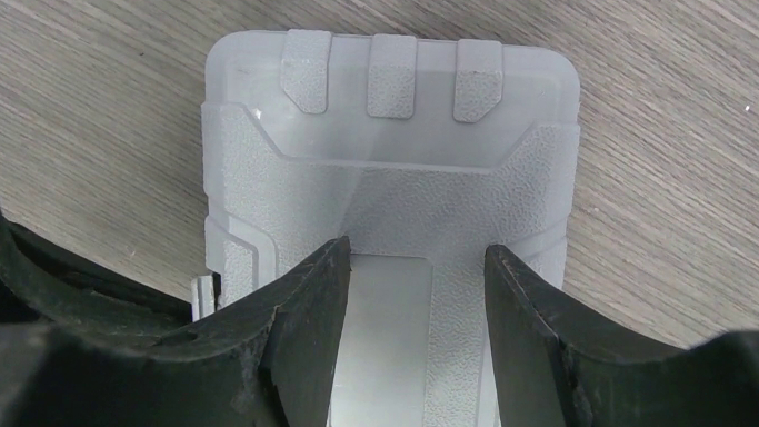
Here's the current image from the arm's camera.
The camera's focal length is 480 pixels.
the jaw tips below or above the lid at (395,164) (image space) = below
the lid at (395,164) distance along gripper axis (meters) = 0.018
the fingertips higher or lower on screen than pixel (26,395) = higher
